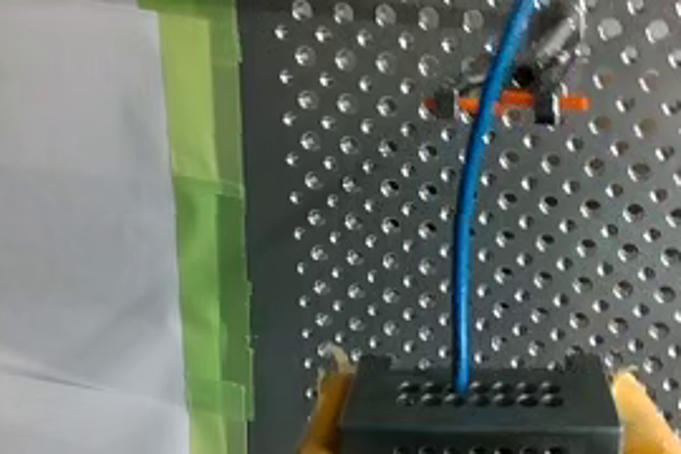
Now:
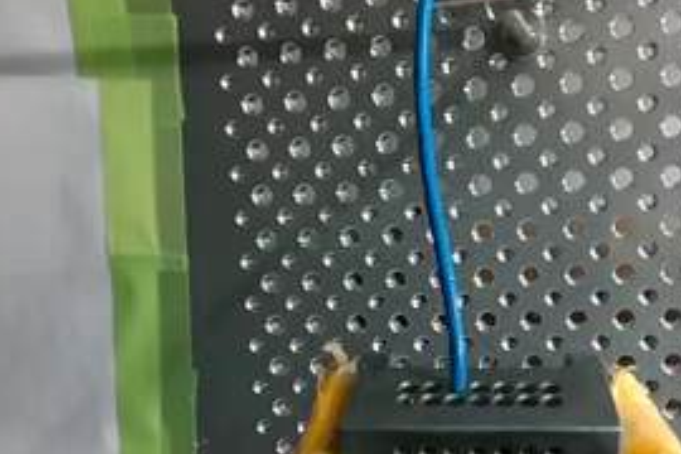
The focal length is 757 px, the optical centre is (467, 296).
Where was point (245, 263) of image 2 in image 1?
[294, 198]
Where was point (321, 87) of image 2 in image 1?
[370, 49]
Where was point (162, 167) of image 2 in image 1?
[220, 104]
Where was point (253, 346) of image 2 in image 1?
[300, 268]
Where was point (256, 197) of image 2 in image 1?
[305, 142]
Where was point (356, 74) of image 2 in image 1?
[404, 42]
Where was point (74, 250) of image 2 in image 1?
[139, 165]
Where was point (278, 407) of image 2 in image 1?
[320, 319]
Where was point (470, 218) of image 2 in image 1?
[498, 186]
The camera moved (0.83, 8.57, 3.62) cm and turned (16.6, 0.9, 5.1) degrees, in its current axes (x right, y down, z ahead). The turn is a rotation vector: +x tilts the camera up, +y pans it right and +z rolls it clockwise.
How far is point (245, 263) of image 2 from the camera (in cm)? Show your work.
Same point in image 1: (294, 198)
Lens distortion: small
Corrected for the turn = (294, 198) rotated by (-16.6, -0.9, -5.1) degrees = (282, 435)
Shift in y = 435 - 263 = 172 px
Pixels from centre = 435 - 296 = 139 px
Depth = (focal length * move down - pixels from centre * move ahead) / shift = (757 * 8.57 - 139 * 3.62) / 172 = (6487.49 - 503.18) / 172 = 5984.31 / 172 = 34.8 cm
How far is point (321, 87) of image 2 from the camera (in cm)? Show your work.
Same point in image 1: (370, 49)
Lens distortion: small
Corrected for the turn = (370, 49) rotated by (-16.6, -0.9, -5.1) degrees = (352, 286)
Shift in y = 286 - 87 = 199 px
Pixels from centre = 286 - 296 = -10 px
Depth = (focal length * move down - pixels from centre * move ahead) / shift = (757 * 8.57 - (-10) * 3.62) / 199 = (6487.49 - (-36.2)) / 199 = 6523.69 / 199 = 32.8 cm
